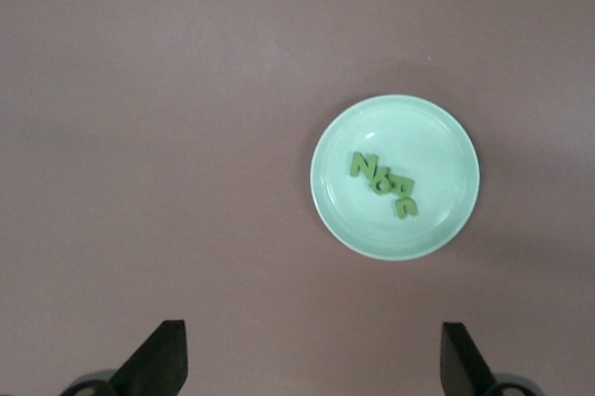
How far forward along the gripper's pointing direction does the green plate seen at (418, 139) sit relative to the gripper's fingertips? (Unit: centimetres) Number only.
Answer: 36.7
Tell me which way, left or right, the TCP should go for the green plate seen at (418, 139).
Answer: right
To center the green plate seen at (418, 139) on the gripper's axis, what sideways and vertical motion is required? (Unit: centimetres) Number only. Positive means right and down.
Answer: (10.3, -8.3)
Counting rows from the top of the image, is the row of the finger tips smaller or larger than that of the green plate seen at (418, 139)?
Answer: larger
